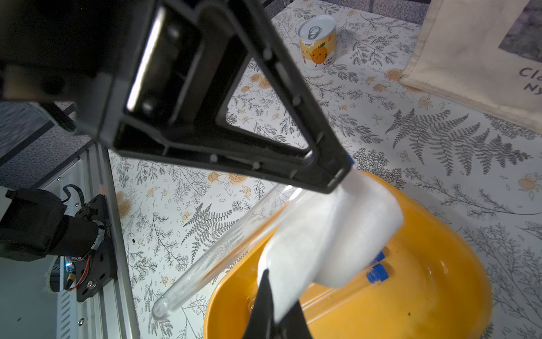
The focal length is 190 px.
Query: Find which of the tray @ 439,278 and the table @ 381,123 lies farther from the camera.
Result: The table.
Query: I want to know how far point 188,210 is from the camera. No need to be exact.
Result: 0.35 m.
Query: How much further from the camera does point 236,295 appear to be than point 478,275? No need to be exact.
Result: 0.08 m.
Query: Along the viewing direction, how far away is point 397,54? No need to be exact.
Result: 0.36 m.
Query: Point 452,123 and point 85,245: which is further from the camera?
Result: Point 85,245.
